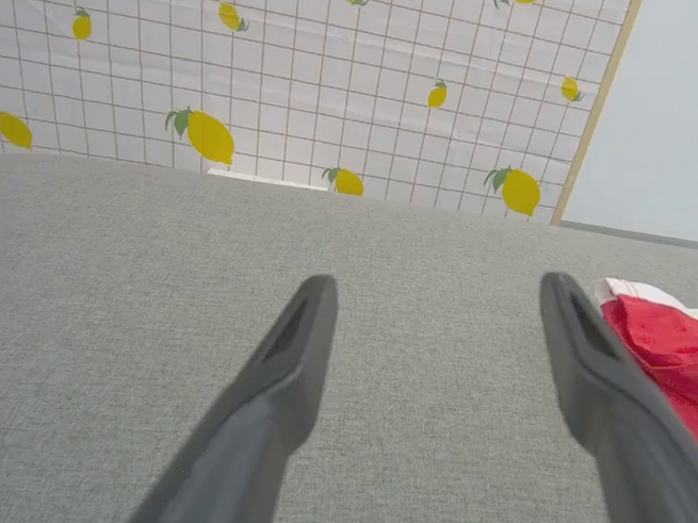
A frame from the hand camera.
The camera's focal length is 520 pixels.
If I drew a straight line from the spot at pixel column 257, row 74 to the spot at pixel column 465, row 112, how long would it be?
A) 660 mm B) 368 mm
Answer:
B
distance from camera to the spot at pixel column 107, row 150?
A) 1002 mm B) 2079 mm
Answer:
A
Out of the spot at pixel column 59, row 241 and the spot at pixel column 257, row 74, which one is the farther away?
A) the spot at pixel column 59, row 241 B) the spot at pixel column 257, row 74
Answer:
B
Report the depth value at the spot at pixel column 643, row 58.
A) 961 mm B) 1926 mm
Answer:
A
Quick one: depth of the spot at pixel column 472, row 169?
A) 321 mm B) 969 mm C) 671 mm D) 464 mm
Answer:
B
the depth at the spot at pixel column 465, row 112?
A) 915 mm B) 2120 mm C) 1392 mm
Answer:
A
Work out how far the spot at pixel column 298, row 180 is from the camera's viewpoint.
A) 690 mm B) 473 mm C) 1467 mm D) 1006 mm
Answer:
D
